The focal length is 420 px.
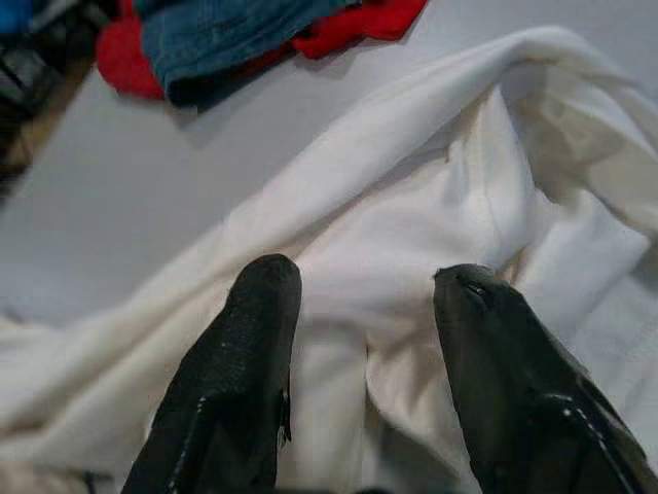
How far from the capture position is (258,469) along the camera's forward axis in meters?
0.06

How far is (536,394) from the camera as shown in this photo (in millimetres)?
60

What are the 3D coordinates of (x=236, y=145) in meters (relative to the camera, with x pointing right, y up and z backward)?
(-0.069, 0.075, -0.302)

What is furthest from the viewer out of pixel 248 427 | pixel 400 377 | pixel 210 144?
pixel 210 144

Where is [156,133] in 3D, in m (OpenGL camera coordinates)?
(-0.163, 0.107, -0.384)

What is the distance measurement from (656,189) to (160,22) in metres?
0.39

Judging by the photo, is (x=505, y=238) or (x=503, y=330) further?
(x=505, y=238)

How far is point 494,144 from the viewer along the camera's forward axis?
0.418ft

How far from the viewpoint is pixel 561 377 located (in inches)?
2.44

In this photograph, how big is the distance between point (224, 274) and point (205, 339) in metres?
0.06

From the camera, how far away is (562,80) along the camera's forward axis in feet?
0.43

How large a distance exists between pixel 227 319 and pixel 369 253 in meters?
0.05

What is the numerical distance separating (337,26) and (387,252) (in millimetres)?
227

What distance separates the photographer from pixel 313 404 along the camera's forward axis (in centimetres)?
11.3

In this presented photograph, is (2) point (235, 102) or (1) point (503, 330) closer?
(1) point (503, 330)

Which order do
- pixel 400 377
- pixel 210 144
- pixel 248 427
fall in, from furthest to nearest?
pixel 210 144, pixel 400 377, pixel 248 427

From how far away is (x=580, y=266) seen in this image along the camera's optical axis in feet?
0.40

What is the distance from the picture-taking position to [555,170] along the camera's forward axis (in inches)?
5.78

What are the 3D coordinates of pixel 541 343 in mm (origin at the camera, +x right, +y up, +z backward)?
(34, -15, -67)

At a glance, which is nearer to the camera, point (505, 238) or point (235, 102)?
point (505, 238)

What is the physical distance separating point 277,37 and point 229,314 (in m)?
0.29

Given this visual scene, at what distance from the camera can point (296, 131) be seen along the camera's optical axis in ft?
0.90

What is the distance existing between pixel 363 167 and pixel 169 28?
0.31m
